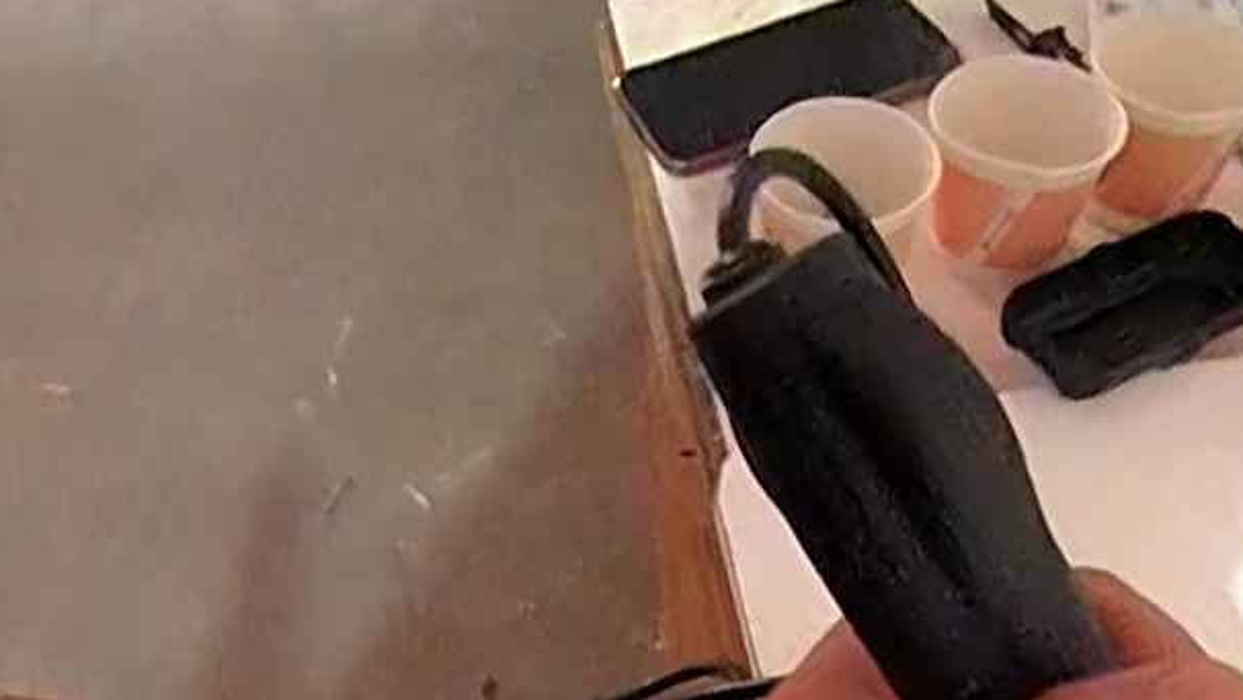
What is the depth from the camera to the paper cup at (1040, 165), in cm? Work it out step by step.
Edges: (1018, 52), (1018, 278)
Real span across the line of sight ~ 9.1 cm
Span in pixels = 278 - 52 = 226 px
Focal length ~ 1230 px
Distance from the camera = focal length * real span / span in pixels = 1230 * 9.1 / 226 = 49.5 cm
